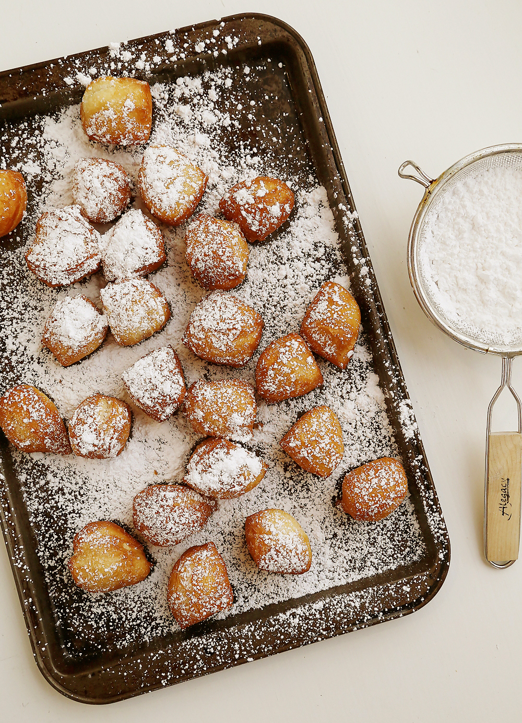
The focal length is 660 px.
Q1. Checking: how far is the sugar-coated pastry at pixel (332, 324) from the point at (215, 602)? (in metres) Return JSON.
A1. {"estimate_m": 0.208}

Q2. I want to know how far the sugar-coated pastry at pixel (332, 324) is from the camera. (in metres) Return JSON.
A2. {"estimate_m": 0.459}

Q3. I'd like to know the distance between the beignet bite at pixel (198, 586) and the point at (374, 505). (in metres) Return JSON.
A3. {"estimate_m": 0.133}

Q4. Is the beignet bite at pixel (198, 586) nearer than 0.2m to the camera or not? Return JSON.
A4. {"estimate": false}

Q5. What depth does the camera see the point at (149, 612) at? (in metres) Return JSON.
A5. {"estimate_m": 0.483}

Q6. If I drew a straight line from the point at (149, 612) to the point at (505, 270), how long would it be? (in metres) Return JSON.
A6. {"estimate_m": 0.354}

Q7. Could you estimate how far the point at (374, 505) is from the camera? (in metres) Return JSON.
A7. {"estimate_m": 0.465}

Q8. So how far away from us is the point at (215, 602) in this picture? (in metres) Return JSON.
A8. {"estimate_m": 0.459}

